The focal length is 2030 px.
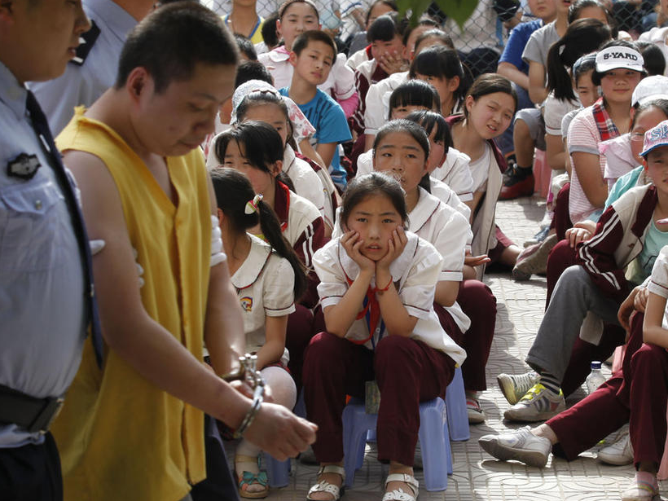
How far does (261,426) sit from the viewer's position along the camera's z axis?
3.75 metres

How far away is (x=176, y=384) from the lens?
3.59 metres

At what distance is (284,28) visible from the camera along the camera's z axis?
14.2 m

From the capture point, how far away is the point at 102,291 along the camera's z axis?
138 inches

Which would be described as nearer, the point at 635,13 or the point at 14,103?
the point at 14,103

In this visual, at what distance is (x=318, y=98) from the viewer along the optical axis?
39.4 ft

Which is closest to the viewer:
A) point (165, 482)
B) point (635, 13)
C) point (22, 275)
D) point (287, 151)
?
point (22, 275)

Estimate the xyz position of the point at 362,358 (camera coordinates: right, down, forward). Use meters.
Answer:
(0.11, 0.41, 7.60)

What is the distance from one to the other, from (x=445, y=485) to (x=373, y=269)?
33.8 inches

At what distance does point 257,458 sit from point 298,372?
65cm

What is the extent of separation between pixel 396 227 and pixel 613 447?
140cm

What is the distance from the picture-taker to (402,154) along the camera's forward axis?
28.2ft

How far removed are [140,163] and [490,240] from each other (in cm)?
751

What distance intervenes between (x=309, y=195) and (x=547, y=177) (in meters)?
5.92

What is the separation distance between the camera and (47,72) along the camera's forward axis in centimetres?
340

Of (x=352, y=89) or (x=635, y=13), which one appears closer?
(x=352, y=89)

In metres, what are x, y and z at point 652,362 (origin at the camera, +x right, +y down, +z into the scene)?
(1.17, 0.41, 7.43)

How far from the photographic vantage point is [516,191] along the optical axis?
15900 millimetres

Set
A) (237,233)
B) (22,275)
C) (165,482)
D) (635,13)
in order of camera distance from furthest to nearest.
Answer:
(635,13) > (237,233) > (165,482) > (22,275)

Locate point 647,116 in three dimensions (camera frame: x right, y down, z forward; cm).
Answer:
(148, -63, 955)

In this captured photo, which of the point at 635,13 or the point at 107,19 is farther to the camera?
the point at 635,13

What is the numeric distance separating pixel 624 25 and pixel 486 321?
32.3ft

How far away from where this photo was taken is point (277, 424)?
378cm
